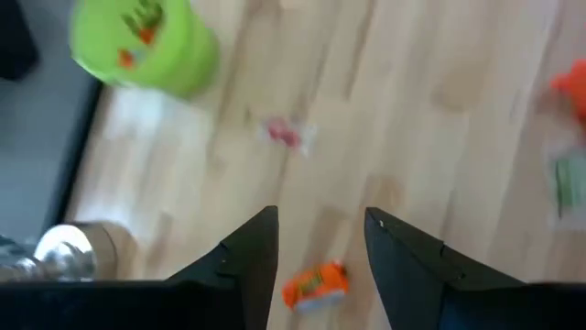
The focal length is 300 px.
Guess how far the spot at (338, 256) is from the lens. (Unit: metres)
approx. 0.336 metres
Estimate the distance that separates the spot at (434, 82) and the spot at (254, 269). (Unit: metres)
approx. 0.325 metres
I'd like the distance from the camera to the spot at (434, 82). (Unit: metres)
approx. 0.324 metres
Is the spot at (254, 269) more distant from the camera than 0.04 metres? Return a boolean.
true
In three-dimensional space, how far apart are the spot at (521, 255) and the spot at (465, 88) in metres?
approx. 0.174 metres
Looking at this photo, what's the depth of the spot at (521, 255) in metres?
approx. 0.280 metres
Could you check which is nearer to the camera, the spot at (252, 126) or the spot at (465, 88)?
the spot at (465, 88)
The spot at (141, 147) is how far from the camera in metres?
approx. 0.450 metres
